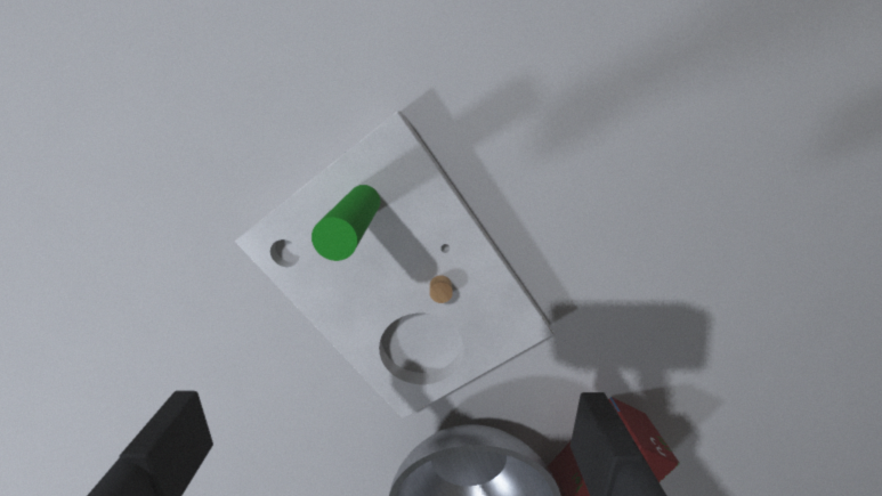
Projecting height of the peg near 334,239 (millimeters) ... 57mm
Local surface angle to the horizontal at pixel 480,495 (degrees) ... 44 deg
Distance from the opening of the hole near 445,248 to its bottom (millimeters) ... 4mm
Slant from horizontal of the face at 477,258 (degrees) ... 0 deg
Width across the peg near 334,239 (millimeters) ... 15mm
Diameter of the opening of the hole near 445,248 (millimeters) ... 5mm
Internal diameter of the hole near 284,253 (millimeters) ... 14mm
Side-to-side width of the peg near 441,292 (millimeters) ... 11mm
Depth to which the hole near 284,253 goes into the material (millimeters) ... 7mm
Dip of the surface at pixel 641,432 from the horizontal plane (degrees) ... 90 deg
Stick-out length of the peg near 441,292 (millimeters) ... 8mm
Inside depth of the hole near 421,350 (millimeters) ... 10mm
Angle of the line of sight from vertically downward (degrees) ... 20 deg
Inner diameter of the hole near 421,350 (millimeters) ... 45mm
